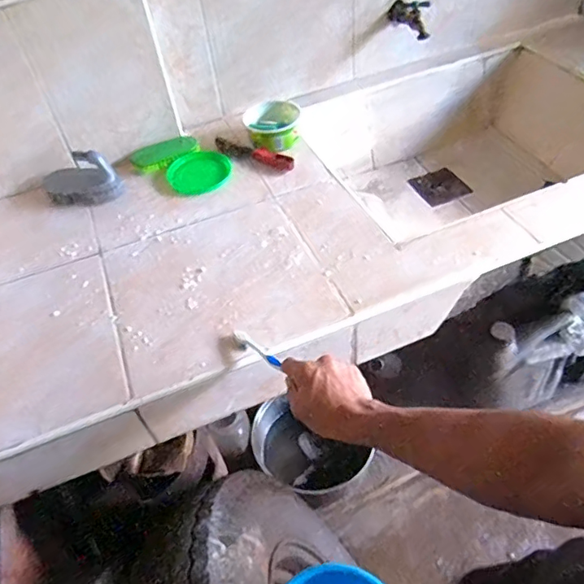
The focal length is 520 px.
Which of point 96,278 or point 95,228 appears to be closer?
point 96,278

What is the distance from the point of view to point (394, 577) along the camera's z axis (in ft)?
4.214

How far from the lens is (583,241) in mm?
823

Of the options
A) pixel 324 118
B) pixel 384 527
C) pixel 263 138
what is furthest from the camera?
pixel 384 527

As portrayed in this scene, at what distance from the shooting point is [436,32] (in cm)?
121.9

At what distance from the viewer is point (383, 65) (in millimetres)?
1225

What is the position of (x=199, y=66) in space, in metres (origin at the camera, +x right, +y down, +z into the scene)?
(-0.185, -0.452, 1.033)

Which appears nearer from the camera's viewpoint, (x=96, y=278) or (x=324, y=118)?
(x=96, y=278)

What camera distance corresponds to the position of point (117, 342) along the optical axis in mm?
716

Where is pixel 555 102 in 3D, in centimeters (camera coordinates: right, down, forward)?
(63.9, -45.8, 124.9)

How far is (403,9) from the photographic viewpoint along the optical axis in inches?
43.52

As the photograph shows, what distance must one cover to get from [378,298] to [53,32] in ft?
2.283

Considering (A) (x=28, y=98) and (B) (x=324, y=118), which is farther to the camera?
(B) (x=324, y=118)

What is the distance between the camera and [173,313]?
0.740 meters

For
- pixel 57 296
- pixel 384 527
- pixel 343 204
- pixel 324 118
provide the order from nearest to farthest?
pixel 57 296
pixel 343 204
pixel 324 118
pixel 384 527

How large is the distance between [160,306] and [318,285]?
0.761 feet

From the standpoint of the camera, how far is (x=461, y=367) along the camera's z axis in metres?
1.279

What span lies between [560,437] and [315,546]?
2.504ft

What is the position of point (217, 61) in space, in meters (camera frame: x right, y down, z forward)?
(-0.151, -0.469, 1.050)

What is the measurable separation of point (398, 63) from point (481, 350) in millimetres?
717

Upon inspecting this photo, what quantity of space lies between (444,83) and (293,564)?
3.848ft

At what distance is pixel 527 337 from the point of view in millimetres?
1218

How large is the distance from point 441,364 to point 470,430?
89.6cm
